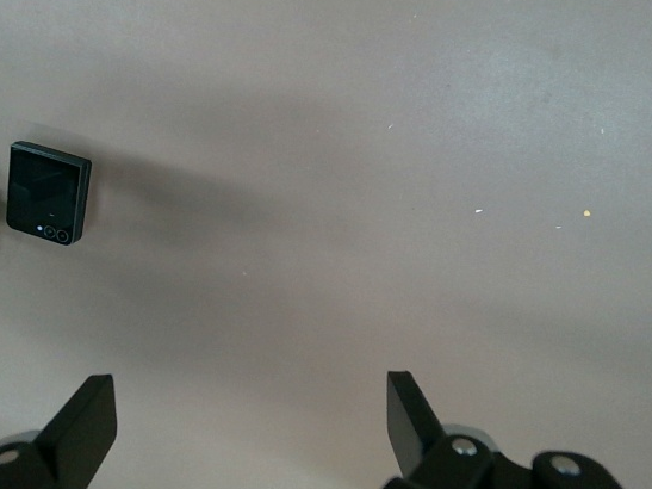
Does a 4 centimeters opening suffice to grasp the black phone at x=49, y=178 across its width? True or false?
false
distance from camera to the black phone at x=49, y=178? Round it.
41 centimeters
